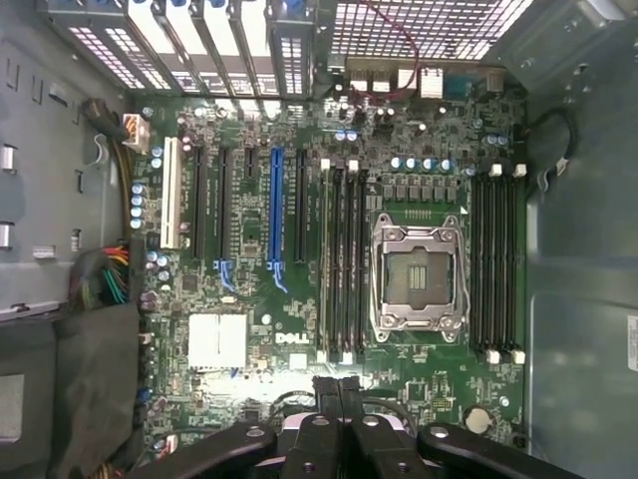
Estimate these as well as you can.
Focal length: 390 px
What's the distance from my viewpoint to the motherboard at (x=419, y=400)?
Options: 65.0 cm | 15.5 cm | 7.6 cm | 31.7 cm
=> 31.7 cm
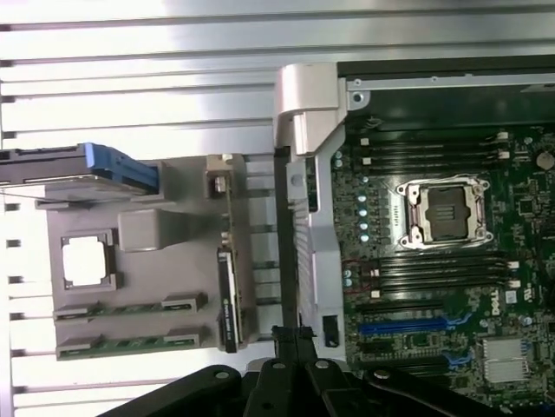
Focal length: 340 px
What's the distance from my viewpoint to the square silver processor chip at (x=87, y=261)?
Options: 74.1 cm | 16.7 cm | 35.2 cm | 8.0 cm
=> 35.2 cm
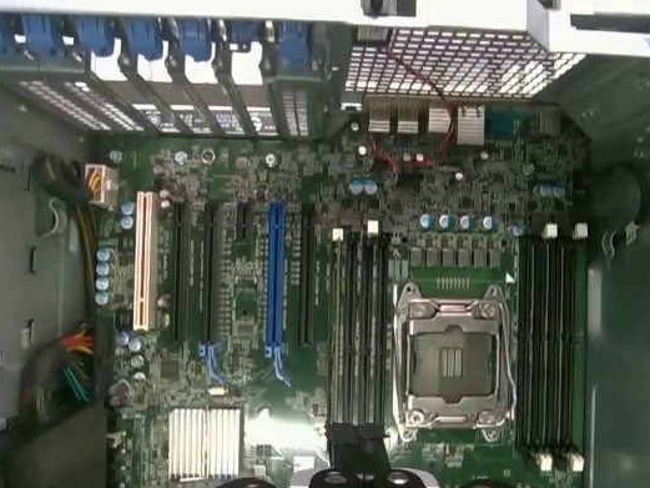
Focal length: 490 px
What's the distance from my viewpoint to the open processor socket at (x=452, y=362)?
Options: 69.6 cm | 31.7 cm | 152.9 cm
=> 31.7 cm
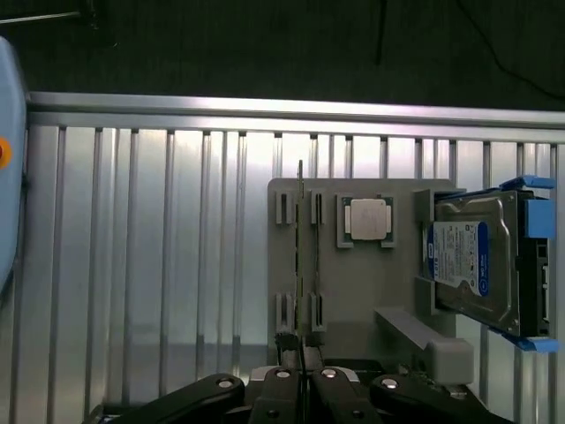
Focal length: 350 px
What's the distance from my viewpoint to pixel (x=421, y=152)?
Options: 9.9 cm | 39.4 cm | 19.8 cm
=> 39.4 cm
